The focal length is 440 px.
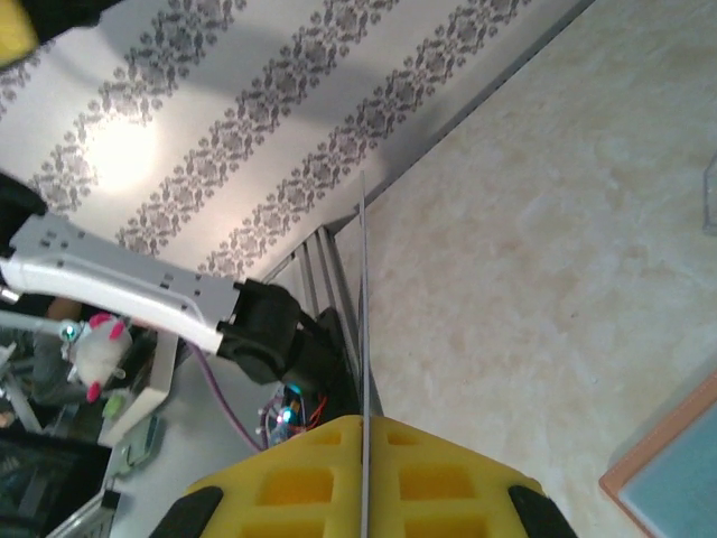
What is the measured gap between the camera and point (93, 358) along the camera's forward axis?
0.775 metres

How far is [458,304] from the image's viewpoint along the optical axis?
0.445 m

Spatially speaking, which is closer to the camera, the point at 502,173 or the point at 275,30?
the point at 502,173

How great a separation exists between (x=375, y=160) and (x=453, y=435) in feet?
1.572

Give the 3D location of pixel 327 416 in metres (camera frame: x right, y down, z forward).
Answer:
(-0.033, 0.154, 0.474)

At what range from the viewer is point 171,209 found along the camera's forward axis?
697 mm

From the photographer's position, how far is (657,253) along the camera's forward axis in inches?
13.13

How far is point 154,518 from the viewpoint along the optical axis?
60.8 cm

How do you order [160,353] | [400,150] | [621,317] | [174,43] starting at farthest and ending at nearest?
[160,353] → [400,150] → [174,43] → [621,317]

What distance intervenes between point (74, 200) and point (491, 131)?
611mm

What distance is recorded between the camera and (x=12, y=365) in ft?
10.340

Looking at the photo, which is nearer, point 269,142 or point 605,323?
point 605,323

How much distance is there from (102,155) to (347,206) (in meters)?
0.377

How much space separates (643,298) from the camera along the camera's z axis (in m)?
0.321

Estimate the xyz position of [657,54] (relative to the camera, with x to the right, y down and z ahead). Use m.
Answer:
(0.307, -0.226, 0.449)

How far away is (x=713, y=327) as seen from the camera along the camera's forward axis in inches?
11.08

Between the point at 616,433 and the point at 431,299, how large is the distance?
223 millimetres

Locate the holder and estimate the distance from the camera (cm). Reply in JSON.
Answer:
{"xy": [672, 475], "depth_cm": 24.7}
